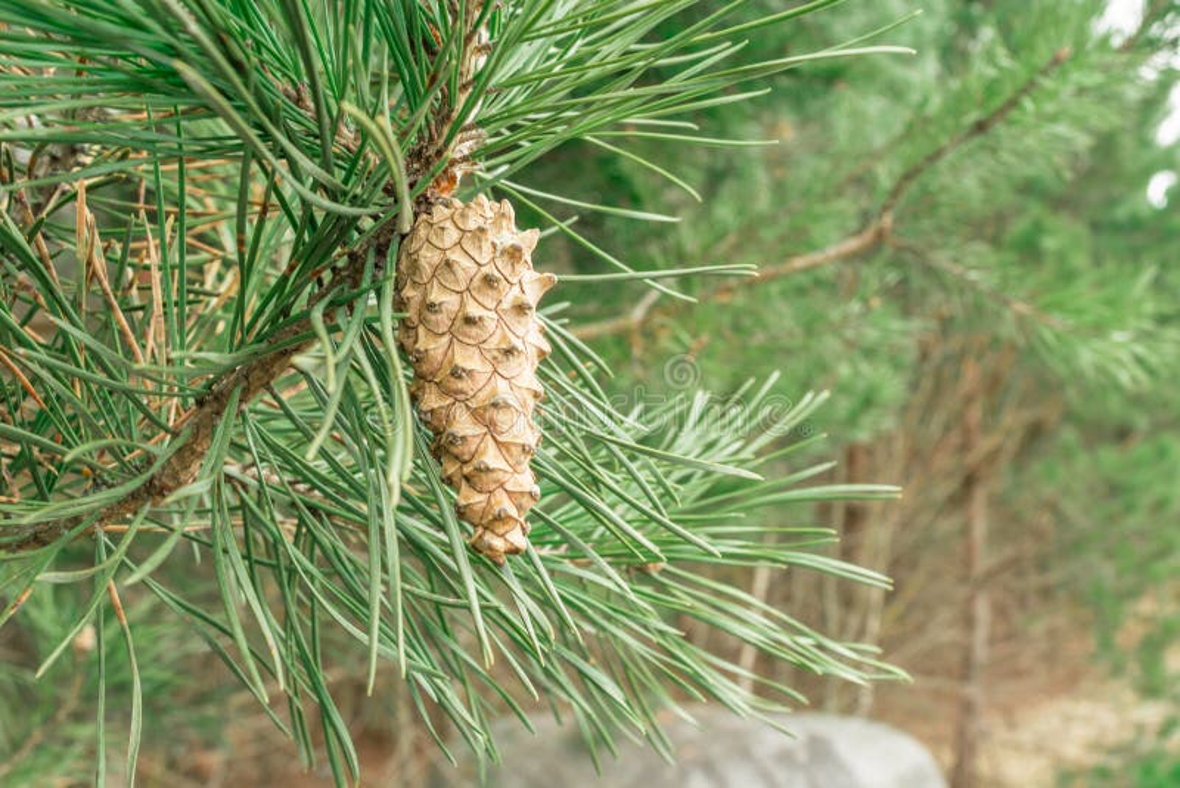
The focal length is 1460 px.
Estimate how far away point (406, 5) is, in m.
0.235
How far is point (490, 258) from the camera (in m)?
0.235
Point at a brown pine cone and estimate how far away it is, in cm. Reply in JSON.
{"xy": [477, 360], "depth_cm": 23.3}
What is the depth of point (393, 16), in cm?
23.4
